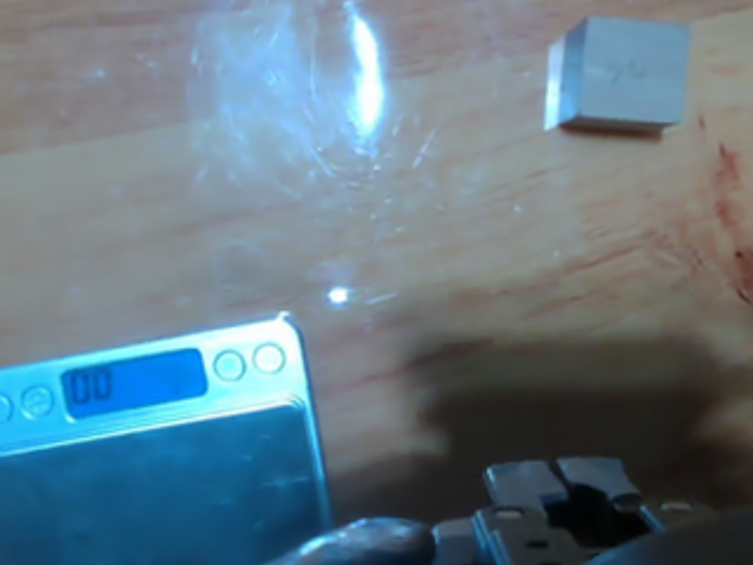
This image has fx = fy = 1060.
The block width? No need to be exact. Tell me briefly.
Something like 0.03 m.
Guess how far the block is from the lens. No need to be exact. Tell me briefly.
Somewhere near 0.31 m.
